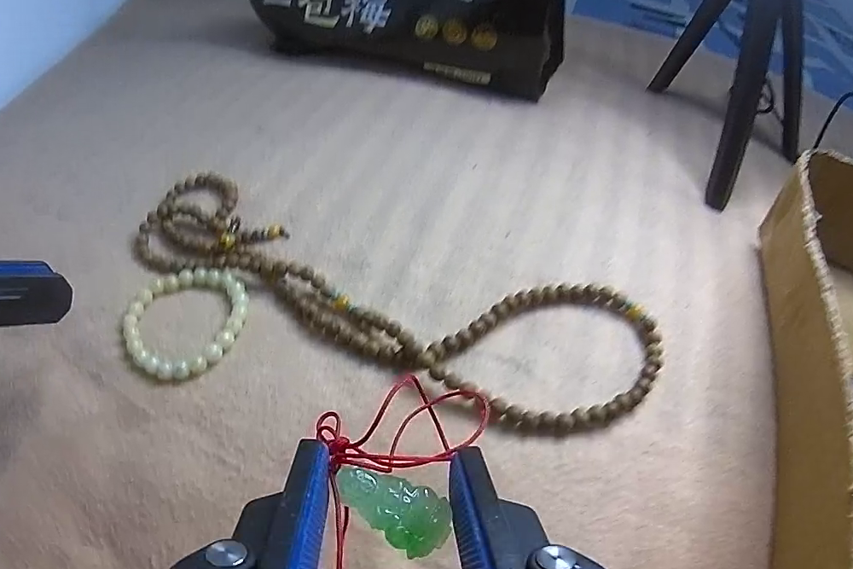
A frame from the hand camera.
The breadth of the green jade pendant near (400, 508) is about 14 mm.
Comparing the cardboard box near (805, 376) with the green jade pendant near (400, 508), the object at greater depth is the cardboard box.
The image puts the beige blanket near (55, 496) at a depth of 175 mm.
